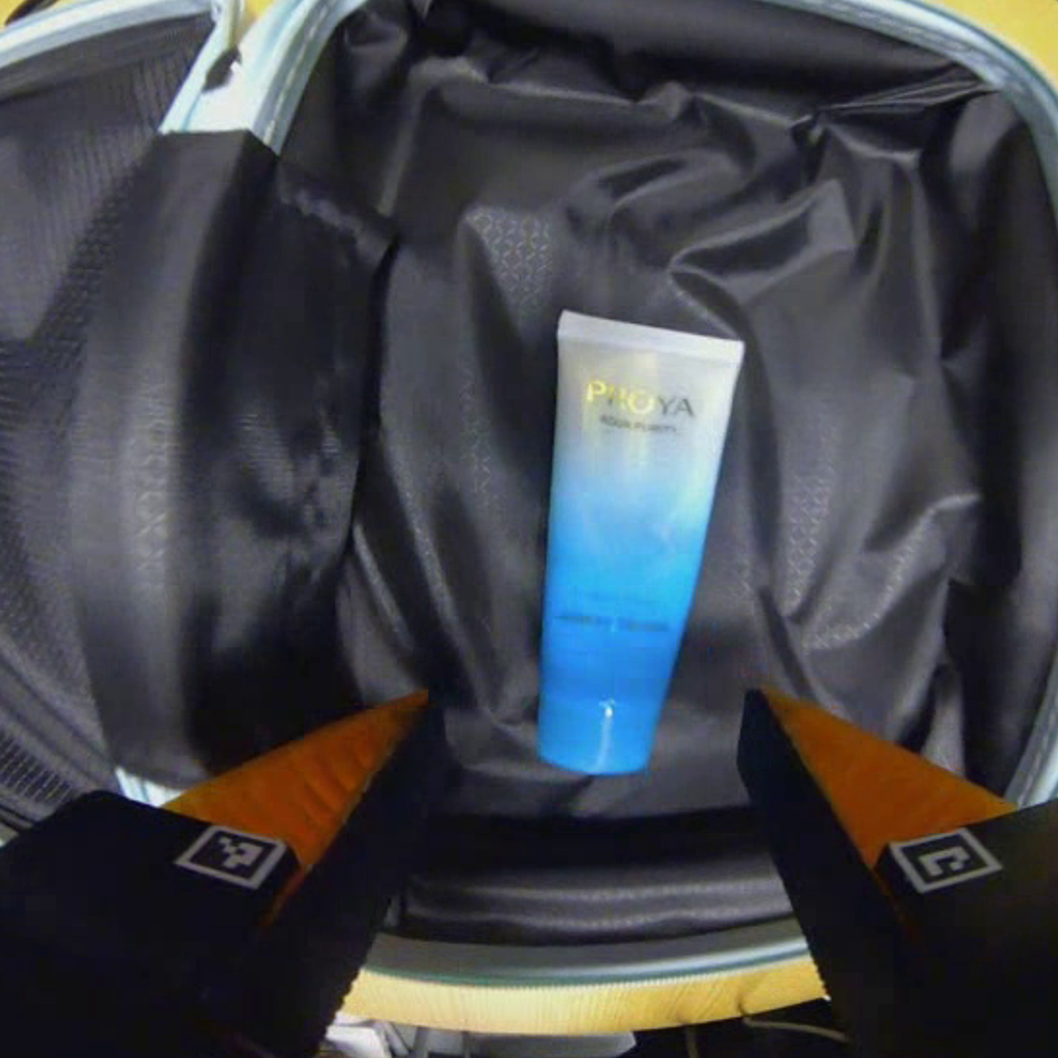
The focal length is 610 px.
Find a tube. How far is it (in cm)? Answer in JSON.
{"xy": [632, 545], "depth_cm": 14.4}
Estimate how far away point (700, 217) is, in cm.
16.4
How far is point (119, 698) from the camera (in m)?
0.08
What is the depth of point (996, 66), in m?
0.13
